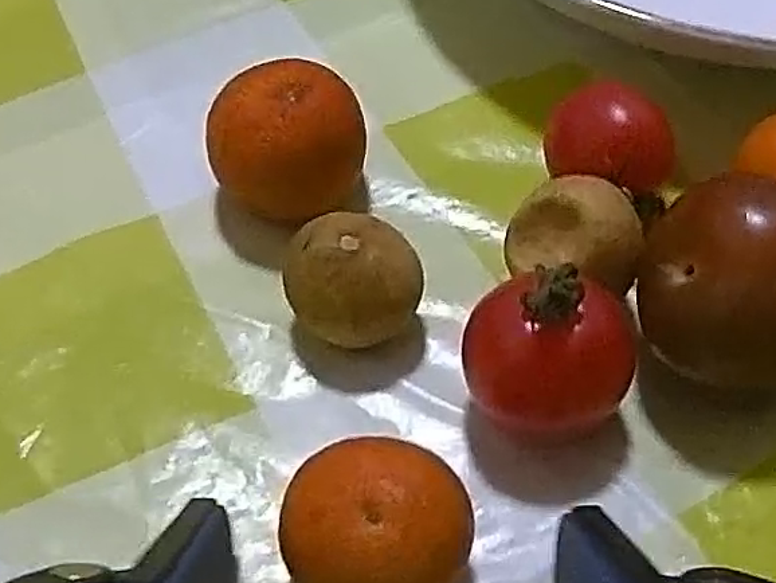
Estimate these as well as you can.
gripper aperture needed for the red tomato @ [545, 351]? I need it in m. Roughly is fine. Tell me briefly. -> About 0.03 metres, judging by the image.
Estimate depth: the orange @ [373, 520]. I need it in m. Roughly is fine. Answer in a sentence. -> The depth is 0.15 metres.
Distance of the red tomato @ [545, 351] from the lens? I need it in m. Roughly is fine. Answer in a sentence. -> I'd estimate 0.16 metres.
